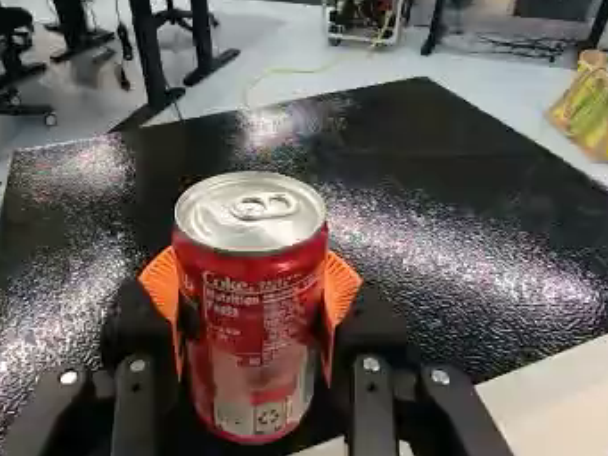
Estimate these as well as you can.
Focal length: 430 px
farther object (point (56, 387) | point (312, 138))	Point (312, 138)
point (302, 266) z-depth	151 millimeters
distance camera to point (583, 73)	2062 millimeters
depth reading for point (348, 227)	318 millimeters
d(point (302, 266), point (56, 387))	83 millimeters
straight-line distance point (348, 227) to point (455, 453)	211 millimeters
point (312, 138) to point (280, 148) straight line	37 millimeters
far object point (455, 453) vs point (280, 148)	Point (280, 148)
